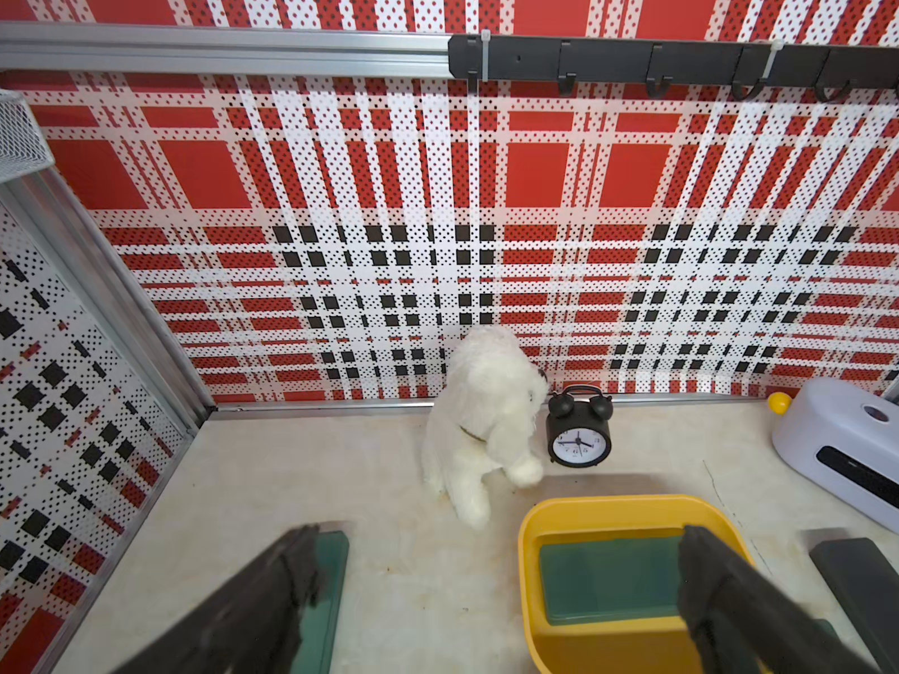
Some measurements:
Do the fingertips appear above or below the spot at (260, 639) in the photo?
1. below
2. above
2.
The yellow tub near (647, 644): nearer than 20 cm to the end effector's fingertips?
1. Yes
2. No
2.
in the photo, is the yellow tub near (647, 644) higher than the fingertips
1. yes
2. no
2.
